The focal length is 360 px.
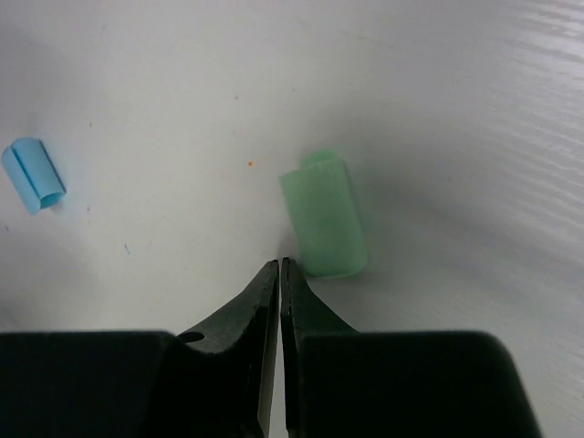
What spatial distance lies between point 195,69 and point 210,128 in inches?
0.99

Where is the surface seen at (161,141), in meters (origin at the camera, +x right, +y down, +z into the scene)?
(-0.064, -0.038, 0.172)

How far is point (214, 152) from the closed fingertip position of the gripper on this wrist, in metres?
0.058

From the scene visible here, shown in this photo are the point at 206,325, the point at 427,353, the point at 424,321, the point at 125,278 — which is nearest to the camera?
the point at 427,353

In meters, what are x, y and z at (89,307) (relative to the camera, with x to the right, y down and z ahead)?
(-0.133, 0.056, 0.232)

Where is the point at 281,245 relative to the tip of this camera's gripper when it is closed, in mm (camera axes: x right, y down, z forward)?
(0, -9, 3)

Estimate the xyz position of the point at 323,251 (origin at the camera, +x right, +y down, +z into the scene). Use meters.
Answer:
(0.012, 0.012, 0.140)

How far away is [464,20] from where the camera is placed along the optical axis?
10.5 cm

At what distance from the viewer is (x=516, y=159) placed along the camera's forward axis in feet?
0.349

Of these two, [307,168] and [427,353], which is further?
[307,168]

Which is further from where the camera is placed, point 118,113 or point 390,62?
point 118,113

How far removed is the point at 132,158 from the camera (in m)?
0.184

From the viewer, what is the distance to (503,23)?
0.101 m

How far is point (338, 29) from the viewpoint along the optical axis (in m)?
0.122

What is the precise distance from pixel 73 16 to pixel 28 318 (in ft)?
0.725

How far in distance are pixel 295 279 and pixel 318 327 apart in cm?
3.8

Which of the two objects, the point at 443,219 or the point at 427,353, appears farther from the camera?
the point at 443,219

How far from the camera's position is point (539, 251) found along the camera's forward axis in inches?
4.29

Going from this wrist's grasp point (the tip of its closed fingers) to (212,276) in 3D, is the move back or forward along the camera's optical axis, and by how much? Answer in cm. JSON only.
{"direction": "forward", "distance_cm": 2.6}

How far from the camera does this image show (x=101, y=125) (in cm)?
19.0

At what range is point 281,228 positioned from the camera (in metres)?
0.151

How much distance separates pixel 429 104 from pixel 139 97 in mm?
133

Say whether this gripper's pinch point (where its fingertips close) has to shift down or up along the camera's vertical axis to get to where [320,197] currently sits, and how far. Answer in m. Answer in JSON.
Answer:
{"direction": "up", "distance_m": 0.028}

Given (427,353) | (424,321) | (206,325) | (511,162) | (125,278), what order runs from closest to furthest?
1. (427,353)
2. (206,325)
3. (511,162)
4. (424,321)
5. (125,278)

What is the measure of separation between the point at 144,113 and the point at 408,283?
14.2 cm

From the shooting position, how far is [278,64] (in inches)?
5.33

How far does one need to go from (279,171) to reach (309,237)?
0.029 m
